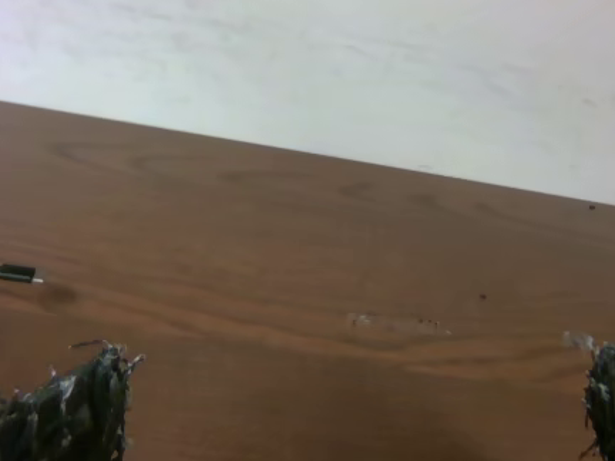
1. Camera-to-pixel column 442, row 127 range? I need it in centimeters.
approx. 56.5 cm
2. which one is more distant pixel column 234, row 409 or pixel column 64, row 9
pixel column 64, row 9
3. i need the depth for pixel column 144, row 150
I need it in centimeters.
approx. 55.5 cm
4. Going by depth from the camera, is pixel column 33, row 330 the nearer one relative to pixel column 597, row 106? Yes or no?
yes
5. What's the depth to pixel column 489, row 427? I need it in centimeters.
approx. 28.3 cm
